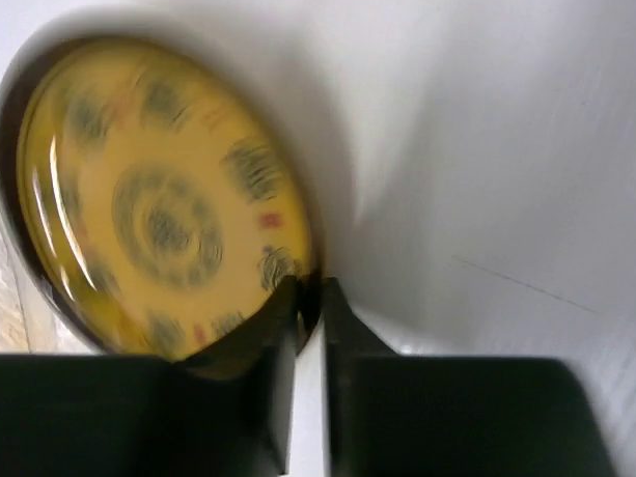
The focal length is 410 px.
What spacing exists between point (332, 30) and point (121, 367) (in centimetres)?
12.8

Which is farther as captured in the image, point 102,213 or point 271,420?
point 102,213

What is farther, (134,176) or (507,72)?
(134,176)

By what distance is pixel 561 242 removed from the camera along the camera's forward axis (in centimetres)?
11.5

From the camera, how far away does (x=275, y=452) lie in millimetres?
72

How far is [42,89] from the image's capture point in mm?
171

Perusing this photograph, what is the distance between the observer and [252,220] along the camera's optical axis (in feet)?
0.499

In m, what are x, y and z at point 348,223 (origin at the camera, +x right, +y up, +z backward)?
(0.011, 0.005, -0.144)

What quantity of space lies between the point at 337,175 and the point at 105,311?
0.132m

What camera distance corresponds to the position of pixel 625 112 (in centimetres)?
10.2

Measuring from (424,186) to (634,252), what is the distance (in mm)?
60

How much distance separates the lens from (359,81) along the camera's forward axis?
0.132 meters

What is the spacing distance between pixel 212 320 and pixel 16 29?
180mm

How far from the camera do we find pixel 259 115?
0.145 meters

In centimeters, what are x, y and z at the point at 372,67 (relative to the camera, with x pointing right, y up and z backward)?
(1.8, 5.5, -12.9)

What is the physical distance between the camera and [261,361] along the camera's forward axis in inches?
2.91

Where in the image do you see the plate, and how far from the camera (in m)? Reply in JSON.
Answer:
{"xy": [159, 196], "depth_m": 0.165}

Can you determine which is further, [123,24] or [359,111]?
[123,24]
